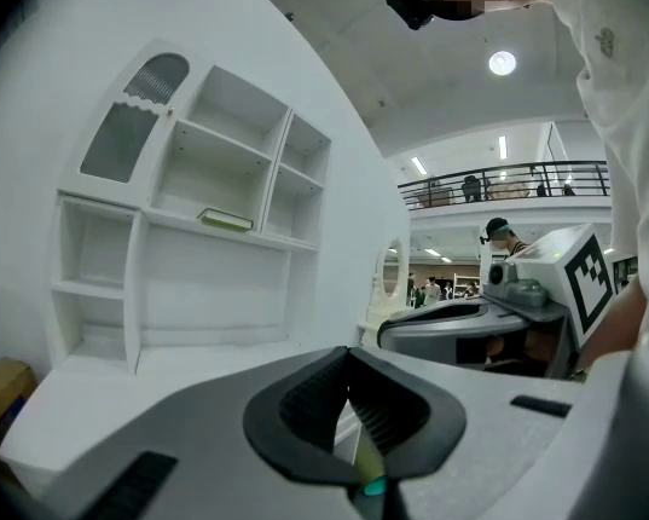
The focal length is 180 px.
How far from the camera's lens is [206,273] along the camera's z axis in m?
0.750

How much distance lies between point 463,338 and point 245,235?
2.320 ft

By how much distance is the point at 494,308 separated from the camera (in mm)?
99

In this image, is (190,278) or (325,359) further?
(190,278)

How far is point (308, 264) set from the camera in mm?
895

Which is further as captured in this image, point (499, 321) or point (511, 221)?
point (511, 221)

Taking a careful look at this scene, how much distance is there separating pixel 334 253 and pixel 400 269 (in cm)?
104.1

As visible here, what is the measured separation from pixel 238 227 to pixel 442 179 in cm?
452.9

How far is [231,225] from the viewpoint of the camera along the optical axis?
0.584m

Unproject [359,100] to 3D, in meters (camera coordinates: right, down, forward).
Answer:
(0.722, -3.799, 3.475)

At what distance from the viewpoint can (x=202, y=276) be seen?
73.9 cm

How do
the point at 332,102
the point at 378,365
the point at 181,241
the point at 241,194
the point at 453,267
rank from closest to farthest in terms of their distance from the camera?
1. the point at 378,365
2. the point at 181,241
3. the point at 241,194
4. the point at 332,102
5. the point at 453,267

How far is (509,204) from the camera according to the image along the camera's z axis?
7.467 feet

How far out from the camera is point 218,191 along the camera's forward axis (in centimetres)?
75.9

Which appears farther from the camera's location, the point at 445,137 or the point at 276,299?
the point at 445,137

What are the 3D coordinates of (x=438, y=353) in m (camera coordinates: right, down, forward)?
(0.069, 0.059, 0.092)

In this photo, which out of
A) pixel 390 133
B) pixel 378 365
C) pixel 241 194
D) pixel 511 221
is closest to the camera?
pixel 378 365

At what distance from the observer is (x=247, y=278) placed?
2.869ft

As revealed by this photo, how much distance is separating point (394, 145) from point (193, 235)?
4821 mm

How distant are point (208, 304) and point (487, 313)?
3.045 ft

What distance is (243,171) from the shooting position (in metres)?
0.776

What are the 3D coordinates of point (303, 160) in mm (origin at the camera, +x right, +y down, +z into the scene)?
(-137, -612, 1049)

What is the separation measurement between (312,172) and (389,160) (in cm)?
487.1
